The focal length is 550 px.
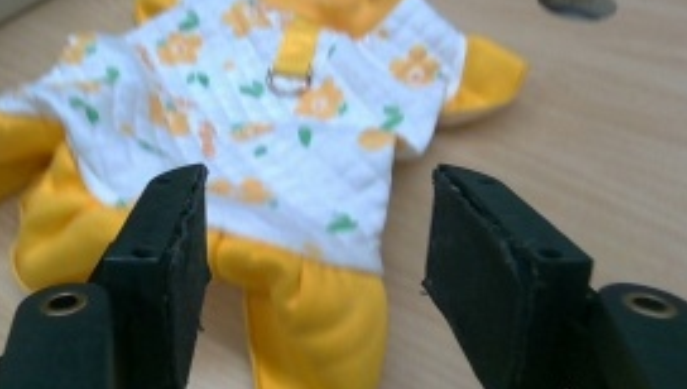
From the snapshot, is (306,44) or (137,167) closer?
(137,167)

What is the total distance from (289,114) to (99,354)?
0.236 m

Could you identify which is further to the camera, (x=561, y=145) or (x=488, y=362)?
(x=561, y=145)

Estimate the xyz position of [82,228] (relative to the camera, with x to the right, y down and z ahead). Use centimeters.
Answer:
(-9.2, 1.2, 18.3)

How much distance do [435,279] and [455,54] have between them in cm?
22.0

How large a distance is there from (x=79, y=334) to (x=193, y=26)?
11.39 inches

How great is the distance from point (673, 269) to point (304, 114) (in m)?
0.174

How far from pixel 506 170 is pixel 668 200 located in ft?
0.227

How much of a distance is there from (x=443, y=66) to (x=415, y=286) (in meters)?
0.129

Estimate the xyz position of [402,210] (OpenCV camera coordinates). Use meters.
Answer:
(0.026, 0.007, 0.256)

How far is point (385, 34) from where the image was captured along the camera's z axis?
308 millimetres

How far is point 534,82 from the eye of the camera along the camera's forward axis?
0.323 m

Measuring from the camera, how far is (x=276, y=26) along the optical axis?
0.315 meters

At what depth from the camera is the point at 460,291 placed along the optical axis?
0.306ft

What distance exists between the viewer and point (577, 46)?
349 mm

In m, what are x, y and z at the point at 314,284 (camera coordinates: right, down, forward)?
(-0.010, 0.028, 0.175)

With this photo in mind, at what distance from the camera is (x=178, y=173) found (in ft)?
0.315

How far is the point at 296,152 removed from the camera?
24.8 centimetres

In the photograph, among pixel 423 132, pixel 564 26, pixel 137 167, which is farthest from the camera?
pixel 564 26

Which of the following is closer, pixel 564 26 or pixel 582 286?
pixel 582 286

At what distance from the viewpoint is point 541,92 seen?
0.318 meters

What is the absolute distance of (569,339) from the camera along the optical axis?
0.076 meters

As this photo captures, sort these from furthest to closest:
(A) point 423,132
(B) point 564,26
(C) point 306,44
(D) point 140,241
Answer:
(B) point 564,26, (C) point 306,44, (A) point 423,132, (D) point 140,241
